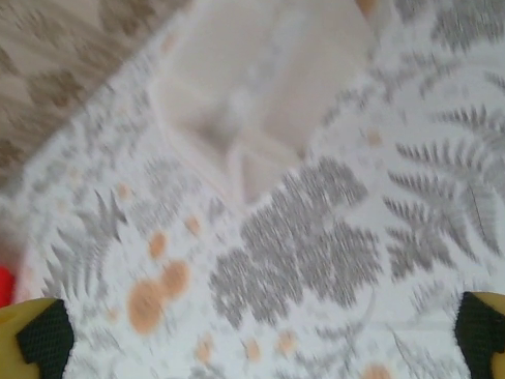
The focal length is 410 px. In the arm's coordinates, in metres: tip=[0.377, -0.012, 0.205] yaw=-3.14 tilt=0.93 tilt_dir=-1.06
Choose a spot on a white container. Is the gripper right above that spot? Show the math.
White container: pixel (256, 88)
Where the gripper would land: (431, 302)
Error right in the picture ≈ -0.122 m
Error up in the picture ≈ 0.184 m
Picture right, in the arm's axes = (cos(yaw), sin(yaw)) = (cos(-3.14), sin(-3.14)) = (-1.000, -0.002)
Picture up, in the arm's axes = (-sin(yaw), cos(yaw)) = (0.002, -1.000)
Move = error right × picture right + error up × picture up = -0.122 × (-1.000, -0.002) + 0.184 × (0.002, -1.000) = (0.122, -0.184) m
Goal = tip + move = (0.377, -0.012) + (0.122, -0.184) = (0.499, -0.196) m
Distance to move = √(0.122² + (-0.184)²) = 0.221 m
Lined up (within 0.02 m)? 0.221 ≥ 0.02, so no
